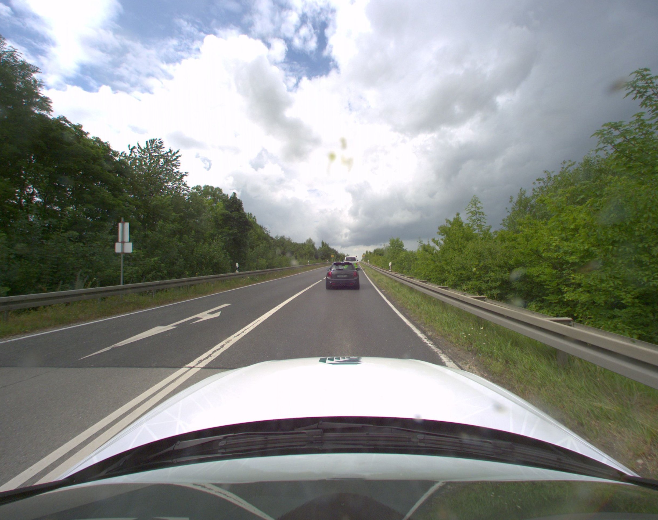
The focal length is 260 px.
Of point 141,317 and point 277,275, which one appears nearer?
point 141,317

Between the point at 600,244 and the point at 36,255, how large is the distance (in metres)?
14.3

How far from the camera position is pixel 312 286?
15156 millimetres

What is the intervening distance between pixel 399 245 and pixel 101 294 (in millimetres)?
29848

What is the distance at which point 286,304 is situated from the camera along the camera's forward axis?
29.3 feet

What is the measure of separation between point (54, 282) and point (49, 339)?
5102 mm

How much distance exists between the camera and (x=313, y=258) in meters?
67.5

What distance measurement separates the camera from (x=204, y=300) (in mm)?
10090

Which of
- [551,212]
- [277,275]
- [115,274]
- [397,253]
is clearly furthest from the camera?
[397,253]

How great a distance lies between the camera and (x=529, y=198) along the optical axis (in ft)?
38.7

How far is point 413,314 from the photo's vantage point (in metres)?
7.17

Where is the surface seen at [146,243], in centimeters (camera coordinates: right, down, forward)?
(-890, -82, 1299)

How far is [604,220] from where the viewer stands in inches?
143

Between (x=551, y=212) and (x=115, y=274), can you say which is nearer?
(x=551, y=212)

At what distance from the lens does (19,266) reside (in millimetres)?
8364

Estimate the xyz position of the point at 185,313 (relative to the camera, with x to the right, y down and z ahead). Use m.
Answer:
(-4.14, 1.54, 7.67)

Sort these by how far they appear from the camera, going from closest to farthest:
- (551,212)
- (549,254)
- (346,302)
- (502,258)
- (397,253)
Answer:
1. (549,254)
2. (551,212)
3. (502,258)
4. (346,302)
5. (397,253)

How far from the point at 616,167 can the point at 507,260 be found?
404cm

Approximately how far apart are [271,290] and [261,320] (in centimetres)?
676

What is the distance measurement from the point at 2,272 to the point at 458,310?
40.9ft

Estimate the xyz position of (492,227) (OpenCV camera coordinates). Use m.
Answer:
(7.17, -1.42, 11.21)

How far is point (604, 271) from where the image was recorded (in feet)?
11.2

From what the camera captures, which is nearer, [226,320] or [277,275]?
[226,320]
